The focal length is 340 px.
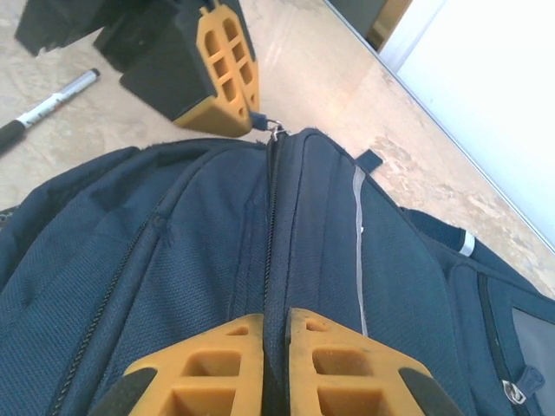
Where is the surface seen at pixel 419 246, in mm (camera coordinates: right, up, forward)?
(94, -27, 223)

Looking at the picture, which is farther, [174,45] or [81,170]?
[81,170]

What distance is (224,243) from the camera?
0.470 feet

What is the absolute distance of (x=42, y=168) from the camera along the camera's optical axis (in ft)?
0.891

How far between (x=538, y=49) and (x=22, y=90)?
0.660 m

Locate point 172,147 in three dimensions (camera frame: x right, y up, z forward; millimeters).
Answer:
(-60, 34, 198)

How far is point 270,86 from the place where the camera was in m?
0.452

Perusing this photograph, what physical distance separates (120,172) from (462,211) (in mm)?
416

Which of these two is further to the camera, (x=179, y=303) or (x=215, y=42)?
(x=215, y=42)

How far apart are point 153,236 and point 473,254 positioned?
1.005 ft

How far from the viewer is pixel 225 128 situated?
0.194 meters

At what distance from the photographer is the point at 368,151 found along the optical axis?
43.9cm

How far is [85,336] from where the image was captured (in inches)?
4.13

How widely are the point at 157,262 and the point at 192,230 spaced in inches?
0.79

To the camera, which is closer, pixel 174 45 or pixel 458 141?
pixel 174 45

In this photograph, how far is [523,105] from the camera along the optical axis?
1.737 feet

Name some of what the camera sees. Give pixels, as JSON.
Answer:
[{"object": "zip", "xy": [270, 199]}]

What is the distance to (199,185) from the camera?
15.6 centimetres
